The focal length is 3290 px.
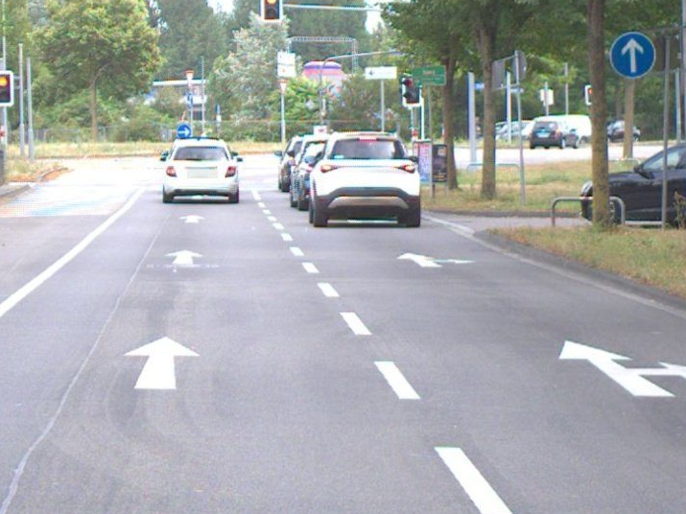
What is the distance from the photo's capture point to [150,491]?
1408 cm

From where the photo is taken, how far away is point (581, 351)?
2371 cm

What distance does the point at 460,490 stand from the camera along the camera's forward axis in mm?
14481

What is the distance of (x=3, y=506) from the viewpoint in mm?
13498

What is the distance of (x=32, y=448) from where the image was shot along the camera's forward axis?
16.0 metres

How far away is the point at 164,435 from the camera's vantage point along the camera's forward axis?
1671cm

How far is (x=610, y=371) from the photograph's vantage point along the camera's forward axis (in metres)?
21.6
